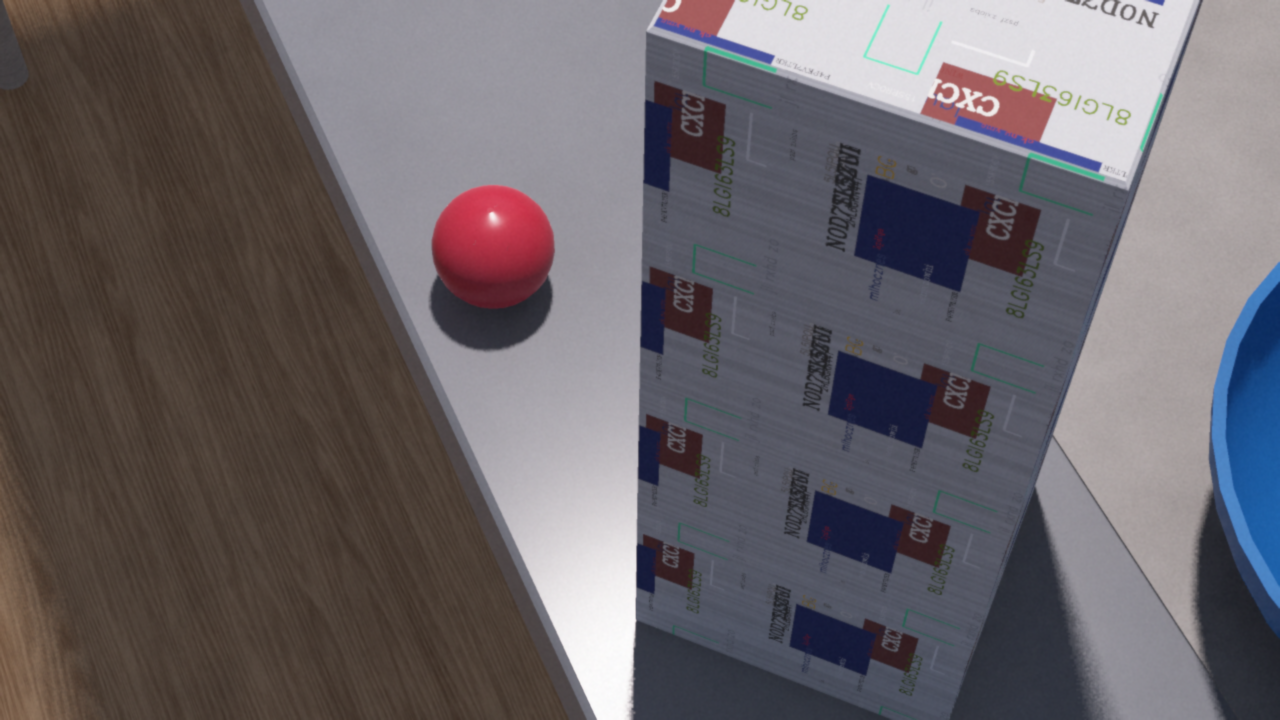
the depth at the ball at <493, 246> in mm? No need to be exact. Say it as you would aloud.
five hundred twenty-five millimetres
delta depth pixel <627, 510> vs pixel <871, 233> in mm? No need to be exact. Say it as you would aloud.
one hundred seventy-five millimetres
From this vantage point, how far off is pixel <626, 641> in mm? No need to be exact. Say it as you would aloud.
five hundred millimetres
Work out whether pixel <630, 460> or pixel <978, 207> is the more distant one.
pixel <630, 460>
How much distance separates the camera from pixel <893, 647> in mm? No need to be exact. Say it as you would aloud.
four hundred sixty millimetres
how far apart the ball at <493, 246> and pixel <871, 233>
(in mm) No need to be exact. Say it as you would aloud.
one hundred ninety-five millimetres
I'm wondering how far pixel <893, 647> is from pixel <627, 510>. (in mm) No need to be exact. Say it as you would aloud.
eighty-six millimetres
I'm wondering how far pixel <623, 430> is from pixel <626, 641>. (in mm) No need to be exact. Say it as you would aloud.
fifty-seven millimetres
